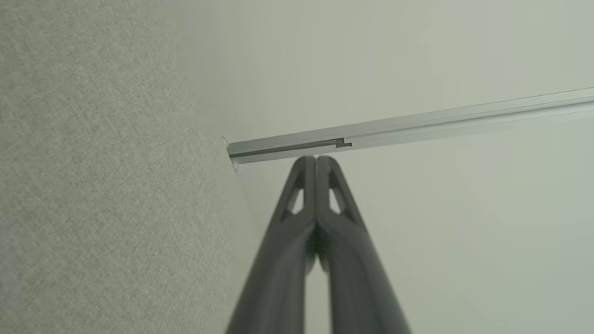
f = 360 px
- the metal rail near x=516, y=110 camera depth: 0.66 metres
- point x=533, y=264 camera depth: 0.85 metres
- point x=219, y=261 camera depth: 0.37 metres
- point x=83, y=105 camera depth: 0.22 metres
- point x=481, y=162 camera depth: 0.73 metres
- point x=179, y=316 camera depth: 0.29 metres
